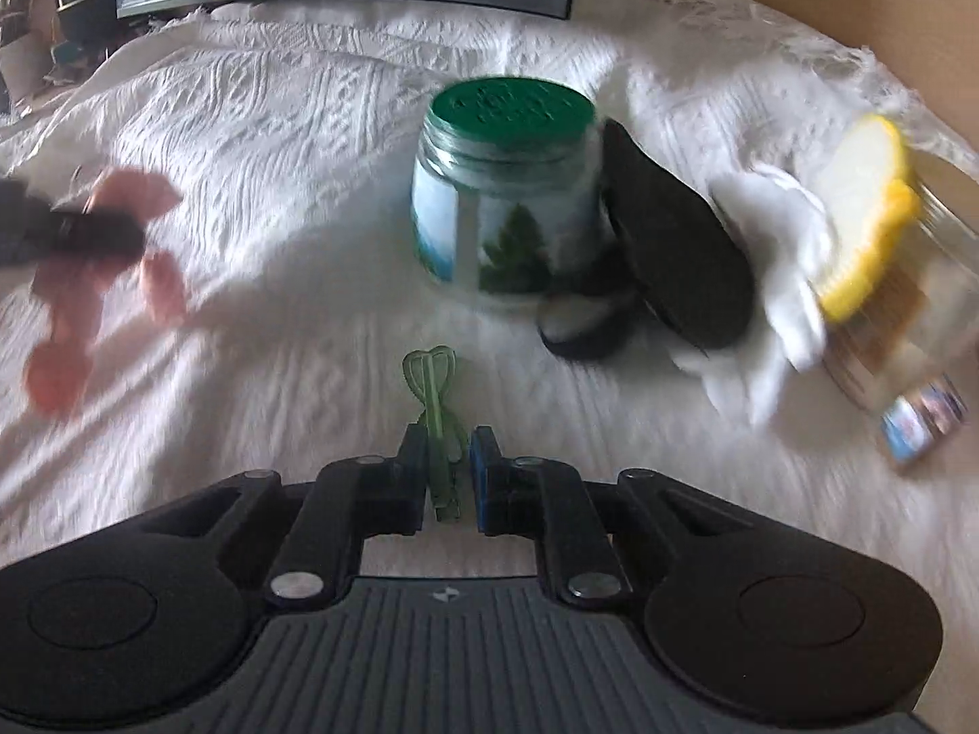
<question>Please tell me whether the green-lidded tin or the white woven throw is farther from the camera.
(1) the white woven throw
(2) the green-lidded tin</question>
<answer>1</answer>
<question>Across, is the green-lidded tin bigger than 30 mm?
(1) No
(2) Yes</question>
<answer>2</answer>
